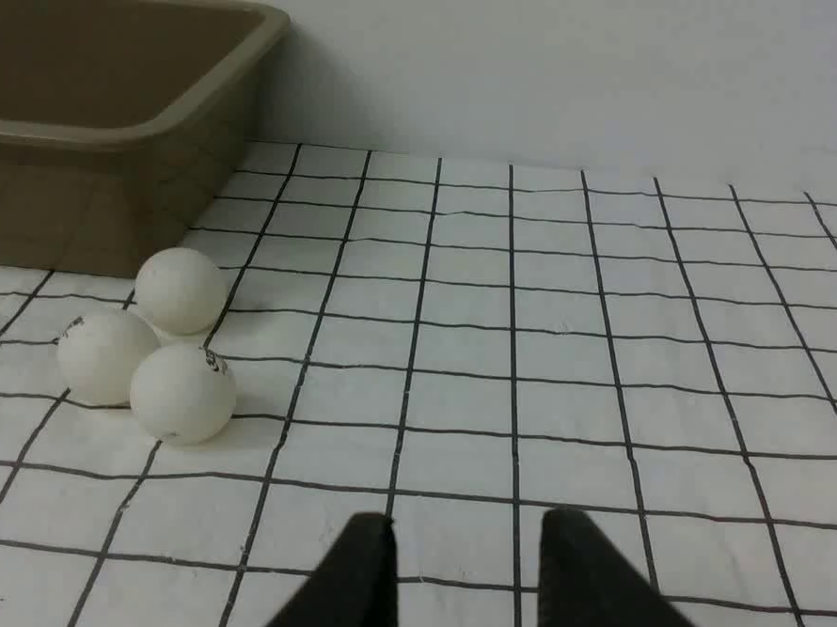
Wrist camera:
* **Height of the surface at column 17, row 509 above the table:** 0 millimeters
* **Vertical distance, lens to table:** 241 millimeters
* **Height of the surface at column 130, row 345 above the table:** 30 millimeters
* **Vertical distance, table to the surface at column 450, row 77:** 55 millimeters
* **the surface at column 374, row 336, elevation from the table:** 0 millimeters
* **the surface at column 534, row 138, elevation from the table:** 20 millimeters
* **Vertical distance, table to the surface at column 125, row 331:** 34 millimeters
